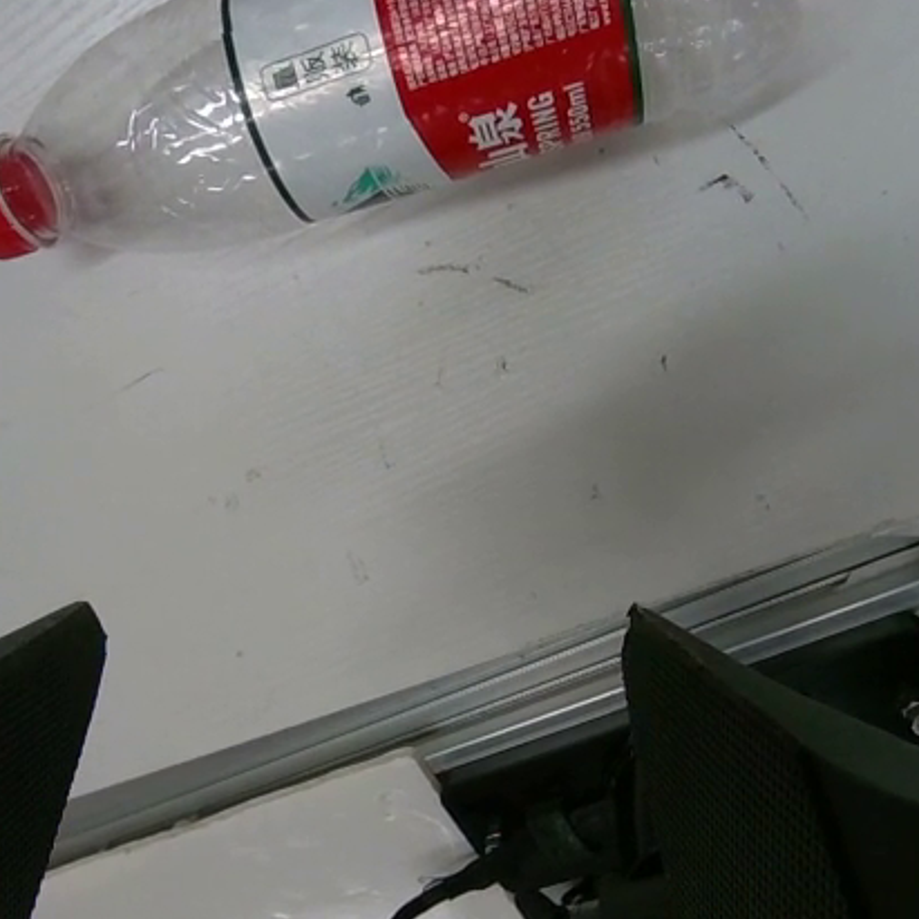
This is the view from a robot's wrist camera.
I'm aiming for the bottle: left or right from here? left
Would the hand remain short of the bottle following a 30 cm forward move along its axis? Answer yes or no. no
